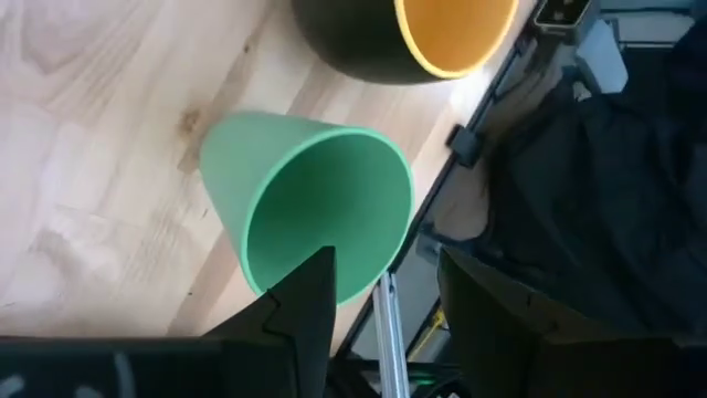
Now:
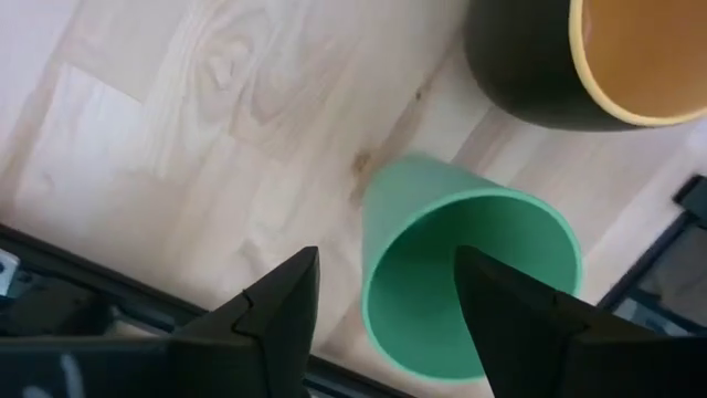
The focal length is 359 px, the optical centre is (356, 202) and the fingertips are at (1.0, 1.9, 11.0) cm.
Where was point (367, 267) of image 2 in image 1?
[236, 227]
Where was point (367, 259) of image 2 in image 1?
[230, 219]
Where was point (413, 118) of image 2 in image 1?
[243, 72]
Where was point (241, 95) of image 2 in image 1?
[0, 30]
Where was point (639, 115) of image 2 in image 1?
[440, 69]
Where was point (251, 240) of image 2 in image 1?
[50, 229]
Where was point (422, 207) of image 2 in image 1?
[285, 153]
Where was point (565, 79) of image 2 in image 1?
[388, 33]
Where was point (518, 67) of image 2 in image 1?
[348, 22]
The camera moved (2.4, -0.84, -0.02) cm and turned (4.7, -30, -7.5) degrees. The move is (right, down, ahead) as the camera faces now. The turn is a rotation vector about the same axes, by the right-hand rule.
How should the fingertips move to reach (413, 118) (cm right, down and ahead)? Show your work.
Same point in image 1: (243, 72)
Lens distortion: small
Without the rotation = (243, 72) rotated by (-4.7, 30, 7.5) degrees = (451, 105)
Shift in x = 451 - 413 = 38 px
Pixels from centre = 451 - 356 = 95 px
Depth = (focal length × move right - pixels from centre × move ahead) / shift = (359 × 2.4 - 95 × (-0.02)) / 38 = (861.6 - (-1.9)) / 38 = 863.5 / 38 = 22.7 cm
Right of the camera = (x - centre x) × depth / focal length = (413 - 356) × 22.7 / 359 = 3.6 cm
Down from the camera = (y - centre y) × depth / focal length = (118 - 202) × 22.7 / 359 = -5.3 cm
From the fingertips = (right, down, depth) - fingertips = (3.6, -5.3, 22.7) - (1.0, 1.9, 11.0) = (2.6, -7.2, 11.7) cm
Between the fingers? no
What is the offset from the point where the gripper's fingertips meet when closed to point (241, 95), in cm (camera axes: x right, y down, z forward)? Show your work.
Same point in image 1: (0, 30)
Lens distortion: small
Without the rotation = (0, 30) rotated by (-4.7, 30, 7.5) degrees = (281, 81)
Shift in x = 281 - 241 = 40 px
Pixels from centre = 281 - 356 = -75 px
Depth = (focal length × move right - pixels from centre × move ahead) / shift = (359 × 2.4 - (-75) × (-0.02)) / 40 = (861.6 - 1.5) / 40 = 860.1 / 40 = 21.5 cm
Right of the camera = (x - centre x) × depth / focal length = (241 - 356) × 21.5 / 359 = -6.9 cm
Down from the camera = (y - centre y) × depth / focal length = (95 - 202) × 21.5 / 359 = -6.4 cm
From the fingertips = (right, down, depth) - fingertips = (-6.9, -6.4, 21.5) - (1.0, 1.9, 11.0) = (-7.9, -8.3, 10.5) cm
Between the fingers? no
